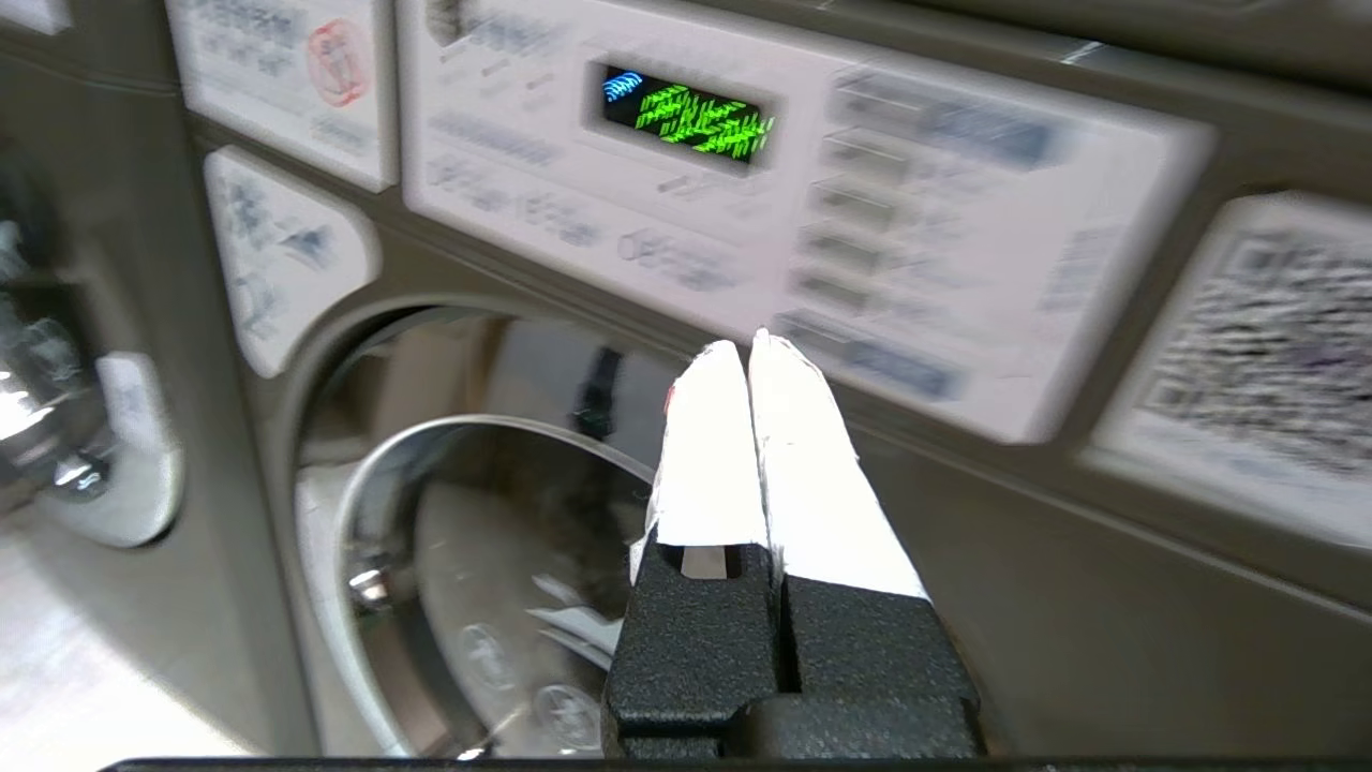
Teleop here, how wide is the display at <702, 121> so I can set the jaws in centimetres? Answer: It's about 2.1cm across.
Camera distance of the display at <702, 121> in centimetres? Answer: It's roughly 24.1cm from the lens.
